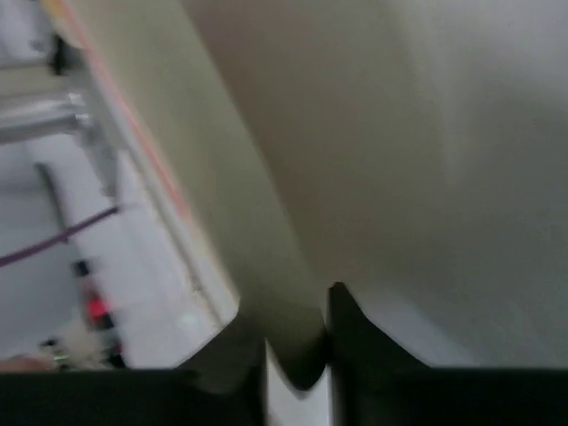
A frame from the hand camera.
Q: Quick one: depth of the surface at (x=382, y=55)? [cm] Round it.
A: Roughly 11 centimetres from the viewpoint.
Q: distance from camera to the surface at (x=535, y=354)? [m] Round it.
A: Maybe 0.10 metres.
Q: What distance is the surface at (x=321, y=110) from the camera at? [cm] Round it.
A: 14 centimetres.
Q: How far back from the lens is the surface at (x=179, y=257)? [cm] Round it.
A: Roughly 32 centimetres from the viewpoint.
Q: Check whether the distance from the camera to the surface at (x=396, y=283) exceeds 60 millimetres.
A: yes
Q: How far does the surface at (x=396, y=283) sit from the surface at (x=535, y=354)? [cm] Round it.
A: The distance is about 5 centimetres.
